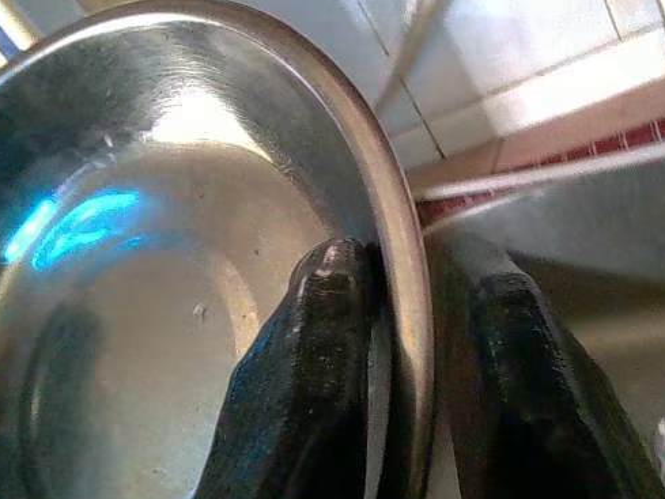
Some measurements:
The distance from the camera to the surface at column 627, row 252 is 35.3 cm.
distance from the surface at column 94, row 219 to the surface at column 627, row 252 is roughly 32.4 cm
The Euclidean distance from the surface at column 10, row 212 to the surface at column 256, row 83 measures 10.3 cm.
